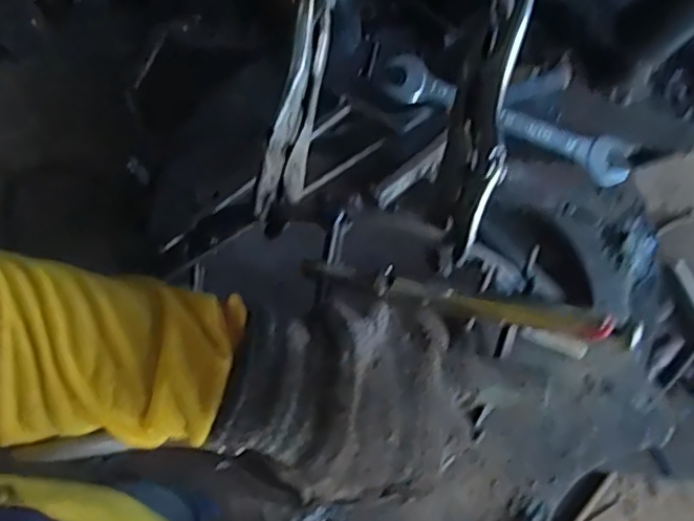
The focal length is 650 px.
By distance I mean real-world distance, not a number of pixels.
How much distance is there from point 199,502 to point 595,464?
840 mm

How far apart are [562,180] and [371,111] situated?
170mm

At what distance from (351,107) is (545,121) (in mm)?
166

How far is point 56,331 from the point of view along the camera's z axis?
0.950 ft

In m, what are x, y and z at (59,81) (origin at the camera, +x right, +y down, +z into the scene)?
(-0.666, -0.415, 1.480)

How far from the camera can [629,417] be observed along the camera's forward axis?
0.462 meters

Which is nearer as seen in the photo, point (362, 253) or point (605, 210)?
point (362, 253)

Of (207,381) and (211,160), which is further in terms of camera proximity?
(211,160)

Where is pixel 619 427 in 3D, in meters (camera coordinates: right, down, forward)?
(0.190, 0.116, 0.460)

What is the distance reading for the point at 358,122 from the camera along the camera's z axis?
0.568 metres

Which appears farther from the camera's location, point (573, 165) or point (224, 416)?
point (573, 165)

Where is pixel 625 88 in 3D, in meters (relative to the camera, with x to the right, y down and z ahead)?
(0.240, -0.149, 0.569)

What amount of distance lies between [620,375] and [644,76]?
256 millimetres

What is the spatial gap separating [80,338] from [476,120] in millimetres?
277

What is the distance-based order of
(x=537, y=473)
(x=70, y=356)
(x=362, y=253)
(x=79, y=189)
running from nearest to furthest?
(x=70, y=356)
(x=362, y=253)
(x=537, y=473)
(x=79, y=189)

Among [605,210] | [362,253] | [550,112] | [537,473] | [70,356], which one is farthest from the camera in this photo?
[550,112]

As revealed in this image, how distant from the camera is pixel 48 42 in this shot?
1.547 meters

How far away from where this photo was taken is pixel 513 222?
510 mm

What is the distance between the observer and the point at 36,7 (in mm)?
1535

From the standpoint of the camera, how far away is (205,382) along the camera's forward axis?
0.981ft

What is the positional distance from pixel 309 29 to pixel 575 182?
9.72 inches

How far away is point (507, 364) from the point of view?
461mm

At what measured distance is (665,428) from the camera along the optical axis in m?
0.460
